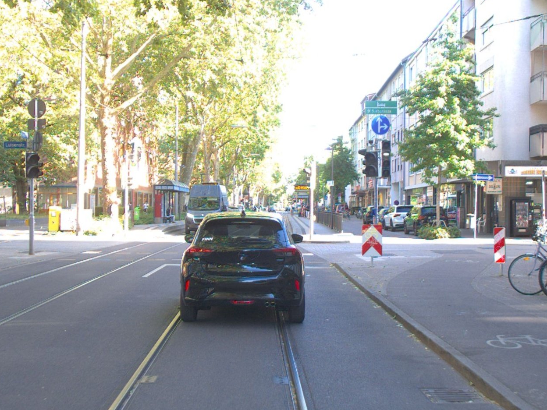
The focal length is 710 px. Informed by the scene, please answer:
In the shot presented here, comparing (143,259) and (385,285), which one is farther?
(143,259)

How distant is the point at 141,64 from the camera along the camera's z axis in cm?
4333

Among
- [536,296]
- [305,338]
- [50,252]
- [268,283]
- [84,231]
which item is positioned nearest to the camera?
[305,338]

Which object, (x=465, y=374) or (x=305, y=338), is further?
(x=305, y=338)

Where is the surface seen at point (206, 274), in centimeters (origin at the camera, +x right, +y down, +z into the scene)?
(-85, 84, 894)

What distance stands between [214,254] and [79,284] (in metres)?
5.91

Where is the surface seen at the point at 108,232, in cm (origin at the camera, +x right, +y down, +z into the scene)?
(-851, 134, 3644)

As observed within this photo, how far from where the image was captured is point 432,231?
3560 centimetres

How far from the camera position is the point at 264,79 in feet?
207

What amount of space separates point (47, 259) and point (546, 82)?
2658 cm

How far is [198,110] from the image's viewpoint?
63674 millimetres

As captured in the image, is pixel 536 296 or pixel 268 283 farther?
pixel 536 296

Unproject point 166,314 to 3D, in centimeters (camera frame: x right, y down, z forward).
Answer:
(-154, 151, 1018)

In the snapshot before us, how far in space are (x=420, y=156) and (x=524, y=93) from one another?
7.11m

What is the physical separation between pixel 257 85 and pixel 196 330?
185 ft

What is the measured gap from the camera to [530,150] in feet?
124

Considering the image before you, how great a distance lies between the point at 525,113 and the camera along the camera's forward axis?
124 ft

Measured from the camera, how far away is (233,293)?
8943 mm

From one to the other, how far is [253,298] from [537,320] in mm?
3711

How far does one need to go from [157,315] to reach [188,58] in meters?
30.0

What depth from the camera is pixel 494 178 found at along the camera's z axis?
38384mm

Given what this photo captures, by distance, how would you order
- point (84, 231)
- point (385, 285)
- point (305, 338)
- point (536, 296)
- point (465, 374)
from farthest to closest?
point (84, 231), point (385, 285), point (536, 296), point (305, 338), point (465, 374)

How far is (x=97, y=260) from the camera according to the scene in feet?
65.8
